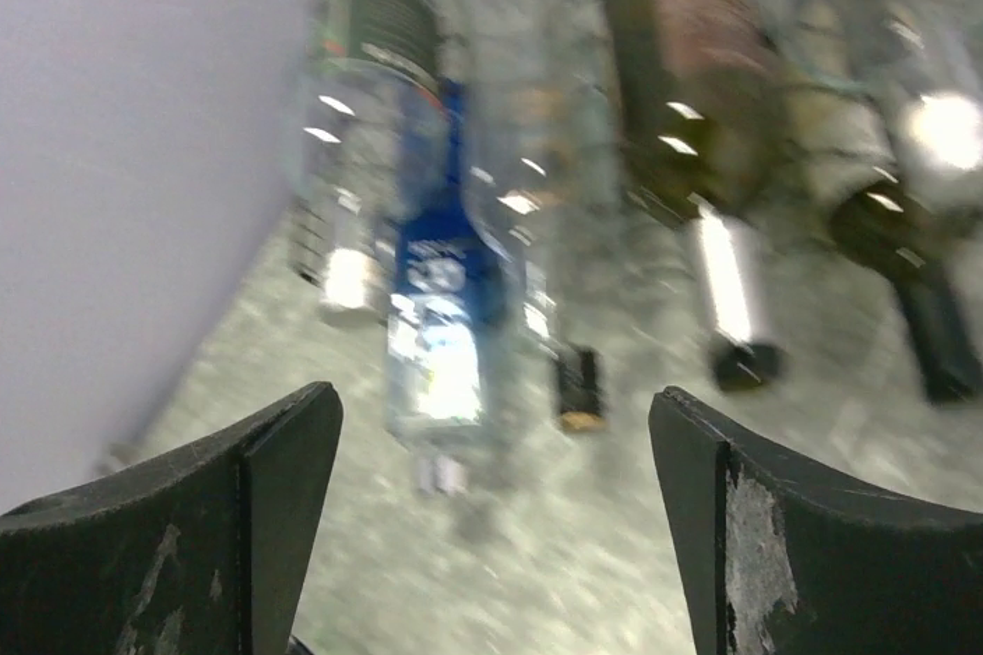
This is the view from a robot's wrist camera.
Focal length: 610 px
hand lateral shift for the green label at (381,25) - Left 2.8 inches.
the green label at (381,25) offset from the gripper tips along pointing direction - 10.3 inches.
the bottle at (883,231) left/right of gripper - Right.
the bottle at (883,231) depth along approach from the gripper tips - 6.4 inches.
